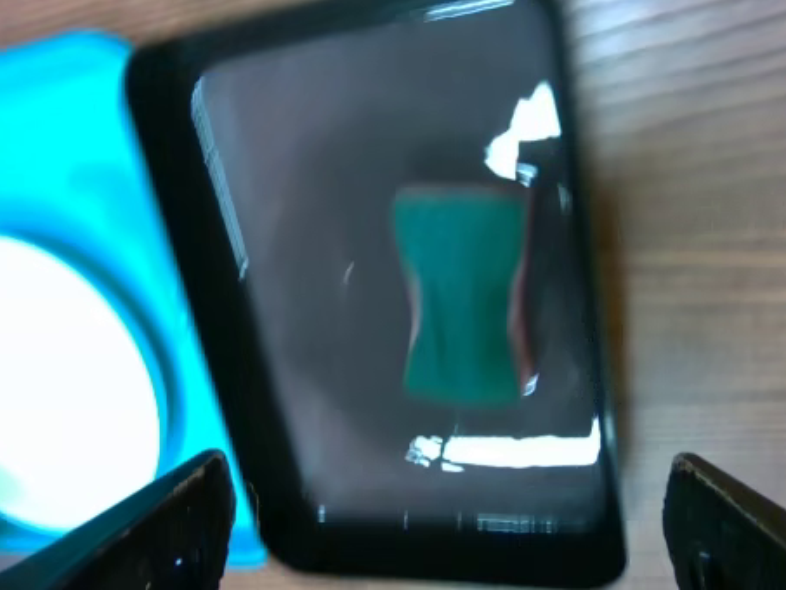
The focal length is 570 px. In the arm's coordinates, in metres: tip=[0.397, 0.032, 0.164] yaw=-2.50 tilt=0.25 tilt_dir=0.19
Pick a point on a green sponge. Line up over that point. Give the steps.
Green sponge: pixel (460, 226)
Where the gripper would land: (532, 240)
Error right in the image ≈ -0.028 m
Error up in the image ≈ 0.010 m
Image right, in the arm's axes = (cos(yaw), sin(yaw)) = (cos(-2.50), sin(-2.50)) = (-0.801, -0.598)
Image up, in the arm's axes = (-sin(yaw), cos(yaw)) = (0.598, -0.801)
Move = error right * image right + error up * image up = -0.028 * (-0.801, -0.598) + 0.010 * (0.598, -0.801) = (0.028, 0.009) m
Target = tip + move = (0.397, 0.032) + (0.028, 0.009) = (0.425, 0.041) m
Length of the move = sqrt(0.028^2 + 0.009^2) = 0.029 m
Already lined up (within 0.02 m)? 0.029 >= 0.02, so no
